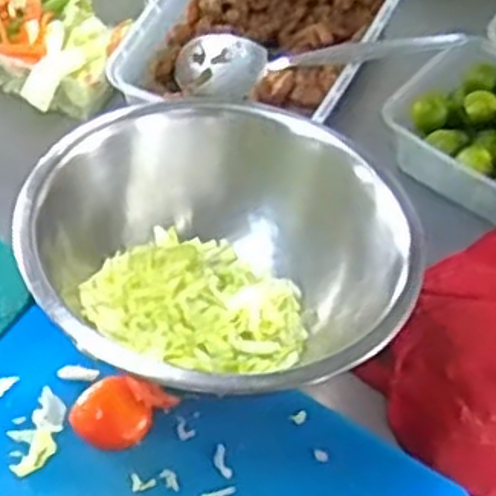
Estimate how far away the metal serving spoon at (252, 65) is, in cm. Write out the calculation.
Edges: (186, 43), (463, 41)
Physical span across the line of sight ≈ 20.6 cm
Span in the image = √((463 - 186)² + (43 - 41)²) = 277 px
Focal length ≈ 950 px
Distance = focal length × physical span / span in the image = 950 × 20.6 / 277 = 70.6 cm
